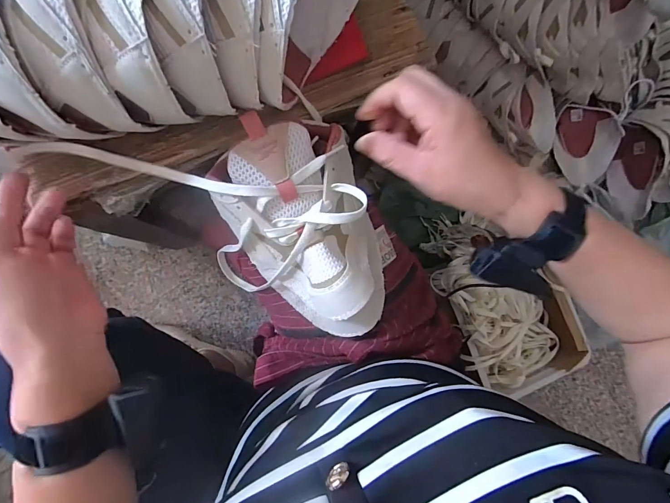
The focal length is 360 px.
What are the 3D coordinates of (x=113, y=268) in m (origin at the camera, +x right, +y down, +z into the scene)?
(-0.477, 0.038, 0.787)

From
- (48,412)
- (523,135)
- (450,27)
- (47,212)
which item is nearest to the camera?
(48,412)

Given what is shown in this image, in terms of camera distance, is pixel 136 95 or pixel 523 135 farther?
pixel 523 135

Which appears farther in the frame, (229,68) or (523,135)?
(523,135)

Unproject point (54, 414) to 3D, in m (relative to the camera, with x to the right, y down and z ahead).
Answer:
(-0.191, 0.112, 0.246)

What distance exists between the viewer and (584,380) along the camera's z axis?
89.0 cm

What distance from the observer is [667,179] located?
78.4 centimetres

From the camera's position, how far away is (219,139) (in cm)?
36.7

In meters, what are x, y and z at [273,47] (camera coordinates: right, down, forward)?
(-0.043, -0.143, 0.262)

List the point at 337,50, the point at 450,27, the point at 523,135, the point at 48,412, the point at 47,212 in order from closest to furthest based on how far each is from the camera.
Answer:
the point at 48,412
the point at 47,212
the point at 337,50
the point at 450,27
the point at 523,135

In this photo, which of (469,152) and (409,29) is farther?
(409,29)

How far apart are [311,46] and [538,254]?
0.300 meters

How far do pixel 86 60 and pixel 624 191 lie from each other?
1.053m

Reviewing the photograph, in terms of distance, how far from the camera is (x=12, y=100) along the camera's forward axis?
0.251 m

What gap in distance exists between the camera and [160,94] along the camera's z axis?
10.28 inches

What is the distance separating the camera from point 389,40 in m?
0.402

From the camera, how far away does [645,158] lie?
0.810m

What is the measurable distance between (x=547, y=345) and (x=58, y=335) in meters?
0.815

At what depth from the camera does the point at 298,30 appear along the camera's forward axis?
1.196ft

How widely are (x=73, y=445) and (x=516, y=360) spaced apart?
2.401ft

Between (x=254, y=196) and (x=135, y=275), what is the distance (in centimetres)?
59.2

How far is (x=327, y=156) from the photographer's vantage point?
33.0 cm

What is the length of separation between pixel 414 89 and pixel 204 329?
0.698 meters
